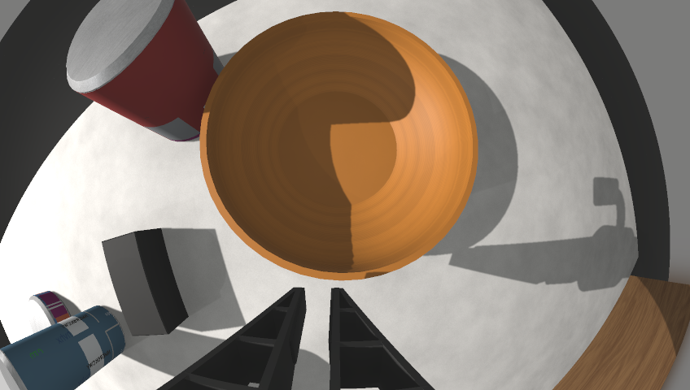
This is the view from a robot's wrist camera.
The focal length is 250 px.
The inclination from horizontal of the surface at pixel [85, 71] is 0 deg.
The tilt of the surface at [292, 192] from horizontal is 31 deg.
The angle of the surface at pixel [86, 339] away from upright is 0 deg.
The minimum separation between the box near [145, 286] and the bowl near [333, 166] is 0.07 m.
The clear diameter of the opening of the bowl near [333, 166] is 0.16 m.
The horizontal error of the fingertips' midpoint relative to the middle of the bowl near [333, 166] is 0.09 m.
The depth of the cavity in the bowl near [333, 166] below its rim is 0.05 m.
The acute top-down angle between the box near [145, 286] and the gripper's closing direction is 76 deg.
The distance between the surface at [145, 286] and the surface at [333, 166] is 0.16 m.
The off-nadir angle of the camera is 7 deg.
